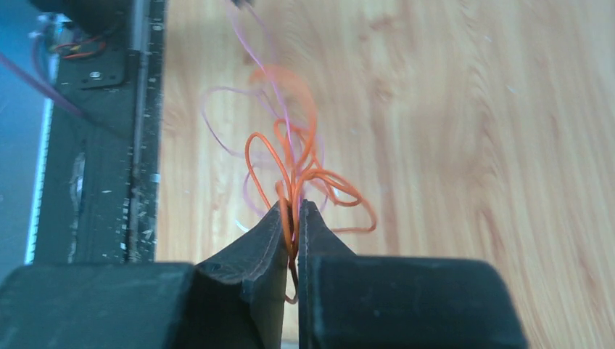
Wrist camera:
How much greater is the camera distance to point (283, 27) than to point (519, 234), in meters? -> 0.087 m
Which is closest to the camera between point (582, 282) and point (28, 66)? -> Point (582, 282)
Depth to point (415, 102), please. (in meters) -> 0.346 m
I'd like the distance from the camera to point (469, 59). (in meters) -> 0.347 m
